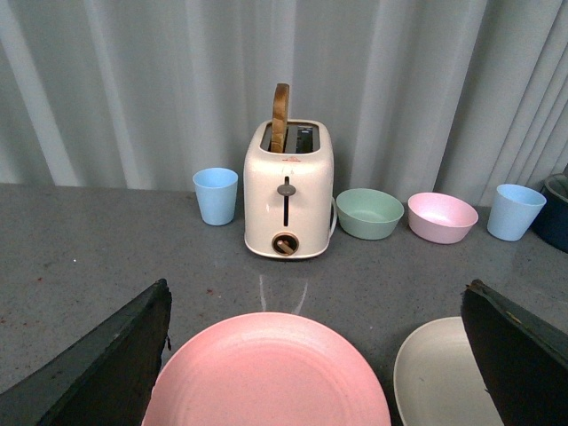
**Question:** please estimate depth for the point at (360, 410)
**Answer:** Looks like 33.3 cm.

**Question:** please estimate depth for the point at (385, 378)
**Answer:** Looks like 39.2 cm.

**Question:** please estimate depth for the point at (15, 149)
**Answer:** Looks like 74.3 cm.

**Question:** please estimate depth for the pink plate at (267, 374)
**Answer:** Looks like 39.2 cm.

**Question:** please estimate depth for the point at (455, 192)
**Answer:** Looks like 72.3 cm.

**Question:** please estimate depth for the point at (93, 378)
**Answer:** Looks like 6.3 cm.

